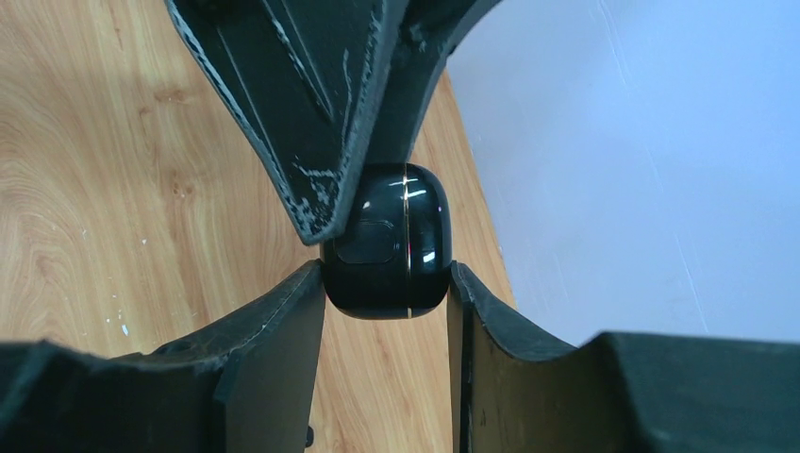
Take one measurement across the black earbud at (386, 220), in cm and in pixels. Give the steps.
Real size ~ 5.1 cm
Endpoints: (386, 164), (386, 318)
Size in the image = 318 - 164 = 154 px
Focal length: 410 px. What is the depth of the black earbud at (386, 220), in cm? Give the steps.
Depth = focal length * real size / size in the image = 410 * 5.1 / 154 = 13.6 cm
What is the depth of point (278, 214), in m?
0.411
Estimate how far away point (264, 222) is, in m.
0.400
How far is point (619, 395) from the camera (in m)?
0.033
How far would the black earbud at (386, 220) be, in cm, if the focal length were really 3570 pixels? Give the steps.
Depth = focal length * real size / size in the image = 3570 * 5.1 / 154 = 118.2 cm
